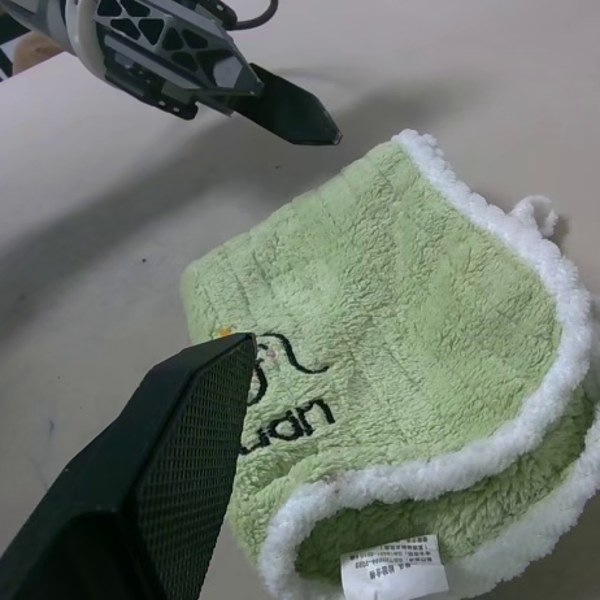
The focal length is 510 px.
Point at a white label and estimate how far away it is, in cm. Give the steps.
Position in the image: (395, 572)
Endpoints: (341, 585), (440, 562)
Size in pixels = sqrt((440 - 341)**2 + (585 - 562)**2) = 102 px
Actual size ~ 2.5 cm
Depth = focal length * actual size / size in pixels = 510 * 2.5 / 102 = 12.5 cm
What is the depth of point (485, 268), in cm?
16.6
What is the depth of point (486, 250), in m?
0.170
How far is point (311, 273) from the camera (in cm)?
20.2
